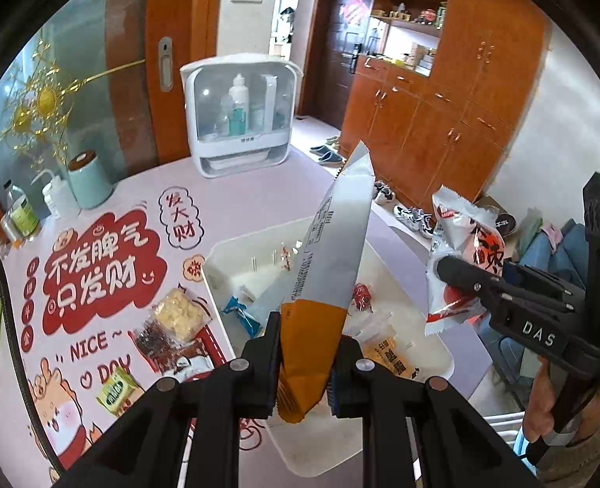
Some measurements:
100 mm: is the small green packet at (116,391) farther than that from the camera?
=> yes
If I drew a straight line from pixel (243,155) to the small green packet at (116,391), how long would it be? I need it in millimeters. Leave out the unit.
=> 558
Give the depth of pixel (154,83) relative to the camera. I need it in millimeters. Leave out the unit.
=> 442
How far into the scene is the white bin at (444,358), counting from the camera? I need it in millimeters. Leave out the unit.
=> 257
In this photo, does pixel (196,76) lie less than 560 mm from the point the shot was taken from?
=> yes
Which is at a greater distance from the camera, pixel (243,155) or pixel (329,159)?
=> pixel (329,159)
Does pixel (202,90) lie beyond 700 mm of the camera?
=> no
